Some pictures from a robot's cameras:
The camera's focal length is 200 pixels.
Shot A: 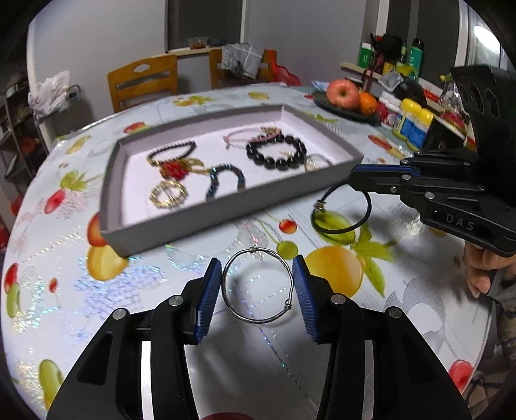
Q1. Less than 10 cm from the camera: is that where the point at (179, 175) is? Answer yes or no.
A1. no

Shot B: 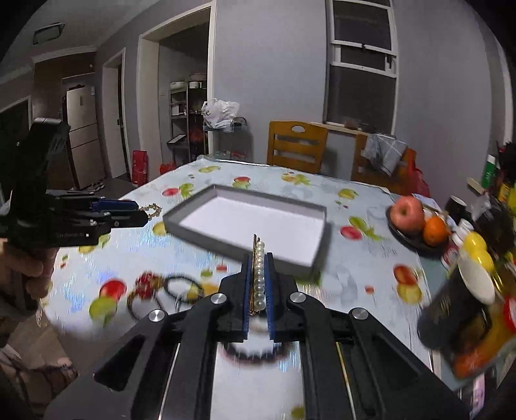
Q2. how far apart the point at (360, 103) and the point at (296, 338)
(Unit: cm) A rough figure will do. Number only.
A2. 155

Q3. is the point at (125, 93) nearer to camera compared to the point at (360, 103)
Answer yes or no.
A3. no

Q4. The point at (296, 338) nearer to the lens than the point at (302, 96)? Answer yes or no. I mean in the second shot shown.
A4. yes

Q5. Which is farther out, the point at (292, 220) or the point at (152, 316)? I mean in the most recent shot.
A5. point at (292, 220)

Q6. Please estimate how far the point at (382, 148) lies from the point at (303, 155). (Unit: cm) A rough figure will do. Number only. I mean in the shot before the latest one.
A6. 23

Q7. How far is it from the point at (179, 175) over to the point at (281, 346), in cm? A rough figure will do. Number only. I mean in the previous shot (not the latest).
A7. 20

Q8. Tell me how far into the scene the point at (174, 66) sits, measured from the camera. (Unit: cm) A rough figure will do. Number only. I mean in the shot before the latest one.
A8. 79

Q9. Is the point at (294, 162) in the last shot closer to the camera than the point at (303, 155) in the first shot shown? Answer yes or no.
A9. no

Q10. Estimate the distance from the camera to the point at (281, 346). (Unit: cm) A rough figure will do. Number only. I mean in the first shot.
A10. 11

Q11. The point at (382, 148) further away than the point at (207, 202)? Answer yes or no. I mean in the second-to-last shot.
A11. yes

